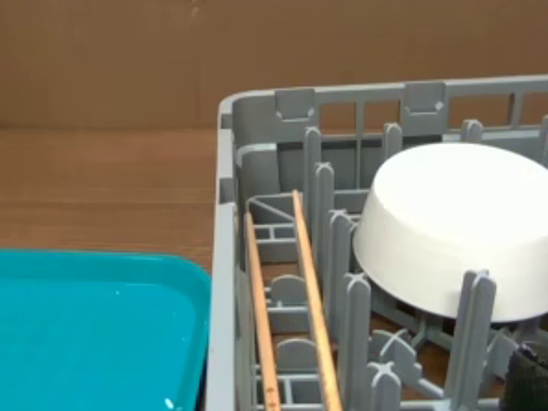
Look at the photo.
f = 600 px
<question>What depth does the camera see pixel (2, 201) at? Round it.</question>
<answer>51 cm</answer>
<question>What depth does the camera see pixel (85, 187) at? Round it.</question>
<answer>52 cm</answer>
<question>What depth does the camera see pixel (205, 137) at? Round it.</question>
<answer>61 cm</answer>
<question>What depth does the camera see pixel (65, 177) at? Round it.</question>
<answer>54 cm</answer>
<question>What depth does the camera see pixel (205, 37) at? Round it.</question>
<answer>58 cm</answer>
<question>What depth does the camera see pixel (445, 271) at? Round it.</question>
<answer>30 cm</answer>
